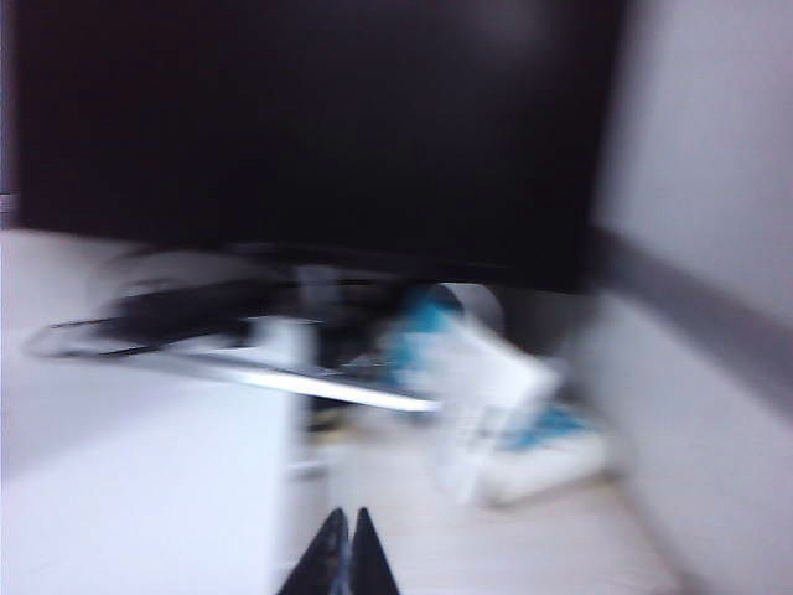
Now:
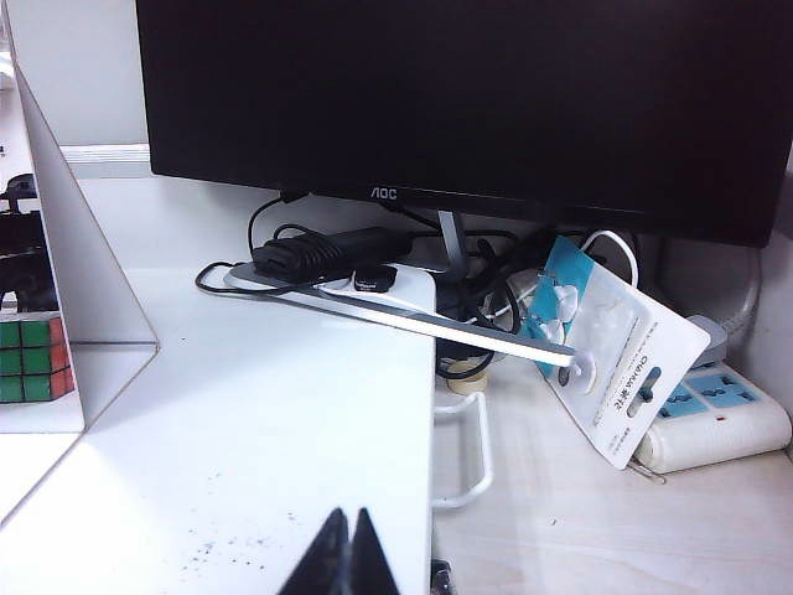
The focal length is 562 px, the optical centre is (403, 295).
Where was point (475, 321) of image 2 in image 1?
[336, 372]
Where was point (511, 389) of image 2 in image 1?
[367, 438]
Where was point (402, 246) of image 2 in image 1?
[264, 298]
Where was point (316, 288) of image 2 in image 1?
[170, 347]
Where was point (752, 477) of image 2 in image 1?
[583, 502]
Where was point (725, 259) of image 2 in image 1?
[554, 304]
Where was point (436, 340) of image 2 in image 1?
[294, 395]
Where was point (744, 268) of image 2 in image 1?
[568, 311]
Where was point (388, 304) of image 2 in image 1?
[246, 360]
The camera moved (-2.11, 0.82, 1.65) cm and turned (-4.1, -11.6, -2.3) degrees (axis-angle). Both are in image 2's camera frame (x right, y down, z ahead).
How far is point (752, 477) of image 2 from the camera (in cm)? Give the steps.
In image 1: (583, 502)
Lens distortion: small
Corrected for the turn = (583, 502) rotated by (4.1, 11.6, 2.3) degrees = (704, 483)
Shift in x = 704 − 752 = -48 px
Pixels from centre = 704 − 403 = 301 px
Depth = (focal length × move right − pixels from centre × move ahead) / shift = (562 × (-2.11) − 301 × 1.65) / (-48) = (-1185.82 − 496.65) / (-48) = -1682.47 / (-48) = 35.1 cm
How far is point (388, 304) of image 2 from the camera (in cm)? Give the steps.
In image 1: (246, 360)
Lens distortion: small
Corrected for the turn = (246, 360) rotated by (4.1, 11.6, 2.3) degrees = (363, 314)
Shift in x = 363 − 388 = -25 px
Pixels from centre = 363 − 403 = -40 px
Depth = (focal length × move right − pixels from centre × move ahead) / shift = (562 × (-2.11) − (-40) × 1.65) / (-25) = (-1185.82 − (-66)) / (-25) = -1119.82 / (-25) = 44.8 cm
